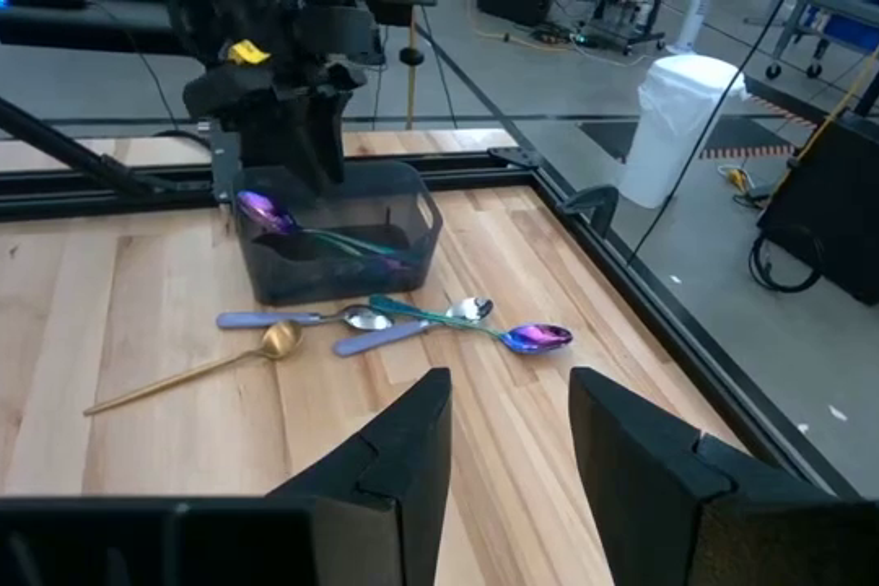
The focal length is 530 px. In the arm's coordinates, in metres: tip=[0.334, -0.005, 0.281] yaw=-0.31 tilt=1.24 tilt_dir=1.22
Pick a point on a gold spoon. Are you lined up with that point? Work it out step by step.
Gold spoon: pixel (282, 339)
Spot straight below the gripper: below the picture
Error right in the picture ≈ -0.146 m
Error up in the picture ≈ 0.269 m
Picture right, in the arm's axes = (cos(yaw), sin(yaw)) = (cos(-0.31), sin(-0.31)) = (0.952, -0.305)
Picture up, in the arm's axes = (-sin(yaw), cos(yaw)) = (0.305, 0.952)
Move = error right * picture right + error up * picture up = -0.146 * (0.952, -0.305) + 0.269 * (0.305, 0.952) = (-0.057, 0.301) m
New position = tip + move = (0.334, -0.005) + (-0.057, 0.301) = (0.277, 0.296) m
Distance to move = sqrt((-0.057)^2 + 0.301^2) = 0.306 m
Lined up (within 0.02 m)? 0.306 >= 0.02, so no
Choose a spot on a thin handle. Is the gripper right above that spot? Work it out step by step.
Thin handle: pixel (209, 367)
Spot straight below the gripper: below the picture
Error right in the picture ≈ -0.203 m
Error up in the picture ≈ 0.240 m
Picture right, in the arm's axes = (cos(yaw), sin(yaw)) = (cos(-0.31), sin(-0.31)) = (0.952, -0.305)
Picture up, in the arm's axes = (-sin(yaw), cos(yaw)) = (0.305, 0.952)
Move = error right * picture right + error up * picture up = -0.203 * (0.952, -0.305) + 0.240 * (0.305, 0.952) = (-0.120, 0.290) m
New position = tip + move = (0.334, -0.005) + (-0.120, 0.290) = (0.214, 0.285) m
Distance to move = sqrt((-0.120)^2 + 0.290^2) = 0.314 m
Lined up (within 0.02 m)? 0.314 >= 0.02, so no
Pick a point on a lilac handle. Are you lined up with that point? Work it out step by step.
Lilac handle: pixel (368, 341)
Spot straight below the gripper: below the picture
Error right in the picture ≈ -0.072 m
Error up in the picture ≈ 0.291 m
Picture right, in the arm's axes = (cos(yaw), sin(yaw)) = (cos(-0.31), sin(-0.31)) = (0.952, -0.305)
Picture up, in the arm's axes = (-sin(yaw), cos(yaw)) = (0.305, 0.952)
Move = error right * picture right + error up * picture up = -0.072 * (0.952, -0.305) + 0.291 * (0.305, 0.952) = (0.020, 0.299) m
New position = tip + move = (0.334, -0.005) + (0.020, 0.299) = (0.354, 0.294) m
Distance to move = sqrt(0.020^2 + 0.299^2) = 0.300 m
Lined up (within 0.02 m)? 0.300 >= 0.02, so no
